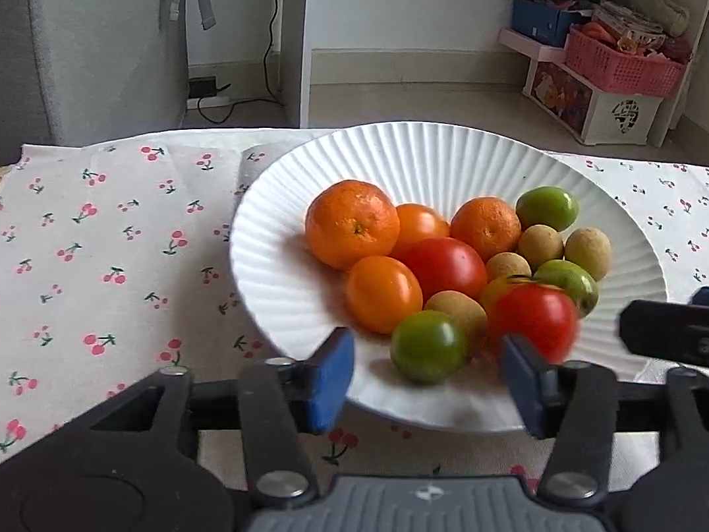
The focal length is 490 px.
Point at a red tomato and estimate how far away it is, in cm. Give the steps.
Pixel: (536, 312)
Edges: (488, 317), (577, 327)
Size in the image = √((577 − 488)² + (327 − 317)²) = 90 px
True size ≈ 3.4 cm
Distance from the camera = focal length × true size / size in the image = 490 × 3.4 / 90 = 18.5 cm
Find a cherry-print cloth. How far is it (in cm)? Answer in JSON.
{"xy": [93, 276], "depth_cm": 21.9}
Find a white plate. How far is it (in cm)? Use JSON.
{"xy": [441, 166], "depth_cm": 29.6}
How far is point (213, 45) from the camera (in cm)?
102.6
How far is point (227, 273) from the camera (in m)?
0.24
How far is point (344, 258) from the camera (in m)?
0.21
